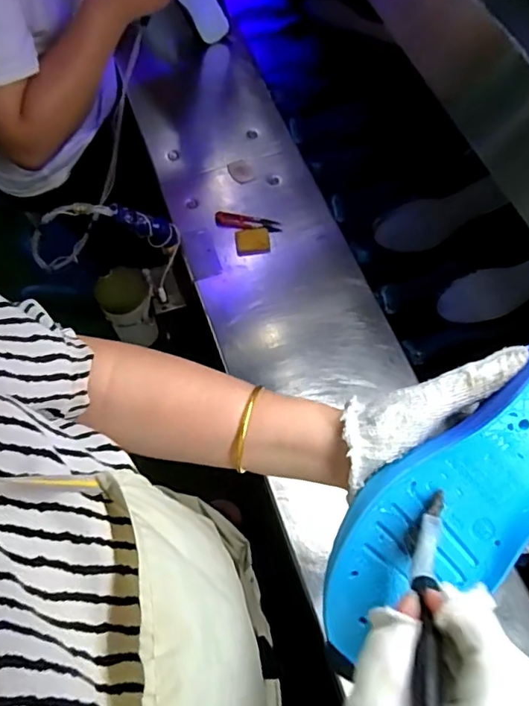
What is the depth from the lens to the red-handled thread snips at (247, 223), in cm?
85.4
